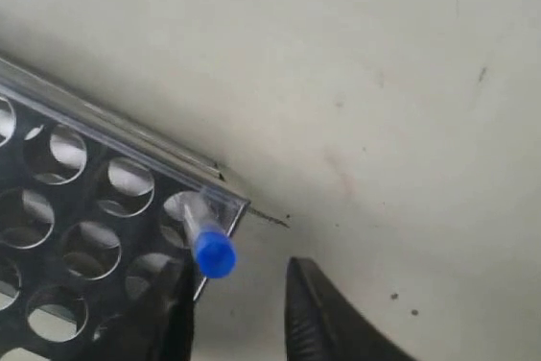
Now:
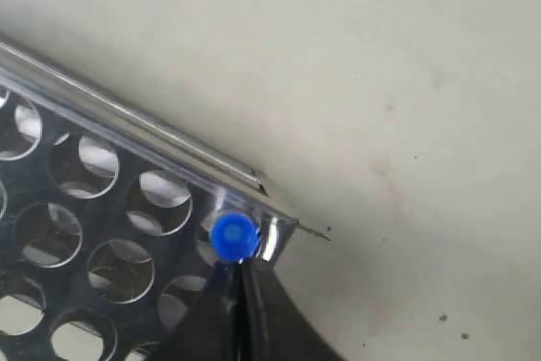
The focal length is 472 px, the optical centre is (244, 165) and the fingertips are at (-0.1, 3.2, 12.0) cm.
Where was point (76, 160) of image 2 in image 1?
[48, 154]
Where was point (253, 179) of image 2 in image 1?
[215, 170]
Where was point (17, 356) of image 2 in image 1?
out of view
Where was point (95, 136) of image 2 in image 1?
[64, 127]
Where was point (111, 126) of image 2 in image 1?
[80, 119]
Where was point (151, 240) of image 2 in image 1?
[117, 222]
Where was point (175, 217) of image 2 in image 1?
[139, 202]
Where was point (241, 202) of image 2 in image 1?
[200, 187]
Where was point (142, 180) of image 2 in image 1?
[109, 168]
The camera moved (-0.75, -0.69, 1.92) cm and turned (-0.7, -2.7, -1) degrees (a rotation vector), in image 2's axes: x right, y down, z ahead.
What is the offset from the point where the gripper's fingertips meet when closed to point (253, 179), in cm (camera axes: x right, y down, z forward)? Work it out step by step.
In image 1: (215, 170)
Lens distortion: small
Without the rotation = (215, 170) rotated by (0.7, 2.7, 1) degrees = (237, 164)
Disparity in x = 237 − 253 = -16 px
Pixels from centre = 237 − 244 = -7 px
Depth = (focal length × move right − pixels from centre × move ahead) / disparity = (472 × (-0.75) − (-7) × 1.92) / (-16) = (-354 − (-13.44)) / (-16) = -340.56 / (-16) = 21.3 cm
Right of the camera = (x − centre x) × depth / focal length = (253 − 244) × 21.3 / 472 = 0.4 cm
Down from the camera = (y − centre y) × depth / focal length = (179 − 165) × 21.3 / 472 = 0.6 cm
From the fingertips = (right, down, depth) − fingertips = (0.4, 0.6, 21.3) − (-0.1, 3.2, 12.0) = (0.5, -2.6, 9.3) cm
Between the fingers? no
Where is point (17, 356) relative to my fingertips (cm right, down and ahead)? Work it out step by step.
In image 1: out of view, so can't triangulate
Depth by eye ≈ 15.7 cm
Right of the camera ≈ -7.4 cm
Down from the camera ≈ 6.3 cm
From the fingertips = (right, down, depth) − fingertips = (-7.4, 6.3, 15.7) − (-0.1, 3.2, 12.0) = (-7.3, 3.1, 3.7) cm
Between the fingers? no
